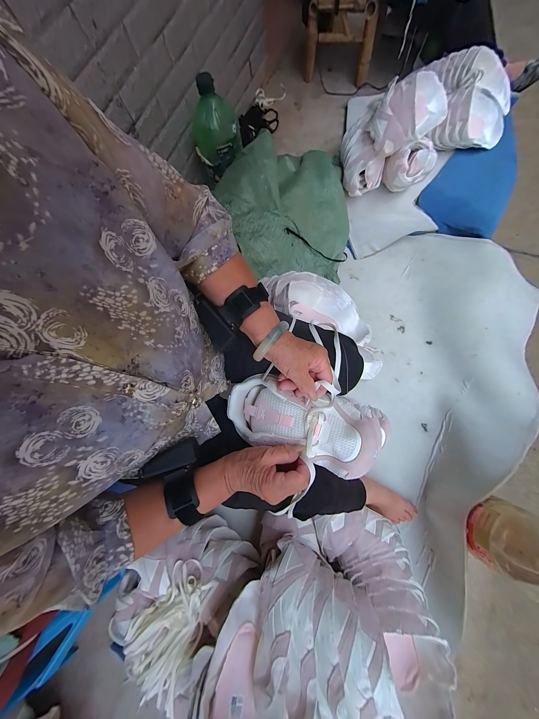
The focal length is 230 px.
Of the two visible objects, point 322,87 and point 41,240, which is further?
point 322,87

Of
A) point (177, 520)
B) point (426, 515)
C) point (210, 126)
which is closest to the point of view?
point (177, 520)

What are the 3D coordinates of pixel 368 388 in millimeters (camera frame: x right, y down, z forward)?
(321, 94, 746)

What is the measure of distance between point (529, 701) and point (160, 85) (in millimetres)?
1948

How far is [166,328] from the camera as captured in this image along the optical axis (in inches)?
9.19

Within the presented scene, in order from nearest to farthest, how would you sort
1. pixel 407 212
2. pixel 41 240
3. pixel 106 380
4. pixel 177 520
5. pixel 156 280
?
pixel 41 240 < pixel 106 380 < pixel 156 280 < pixel 177 520 < pixel 407 212

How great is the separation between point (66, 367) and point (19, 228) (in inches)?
3.61

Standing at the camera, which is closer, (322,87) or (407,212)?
(407,212)

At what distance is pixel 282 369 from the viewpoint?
0.300 meters

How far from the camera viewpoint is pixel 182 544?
55.7 cm

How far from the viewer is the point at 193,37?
2.335 feet

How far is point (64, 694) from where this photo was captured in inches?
23.82

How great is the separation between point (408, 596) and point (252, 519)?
0.408m

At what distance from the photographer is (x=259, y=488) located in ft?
0.903

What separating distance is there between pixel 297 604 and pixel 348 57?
1988 mm

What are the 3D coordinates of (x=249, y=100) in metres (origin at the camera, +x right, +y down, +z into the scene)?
(-0.095, -1.233, 1.094)

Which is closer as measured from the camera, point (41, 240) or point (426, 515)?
point (41, 240)

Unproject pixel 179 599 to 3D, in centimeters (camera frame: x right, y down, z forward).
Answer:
(-19.6, 52.3, 50.1)

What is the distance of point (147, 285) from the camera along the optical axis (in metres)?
0.211

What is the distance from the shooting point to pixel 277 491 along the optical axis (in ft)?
0.891

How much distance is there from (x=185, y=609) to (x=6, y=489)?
55.1 cm

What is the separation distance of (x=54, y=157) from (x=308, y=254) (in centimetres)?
70.0

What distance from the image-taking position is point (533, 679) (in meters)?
0.594
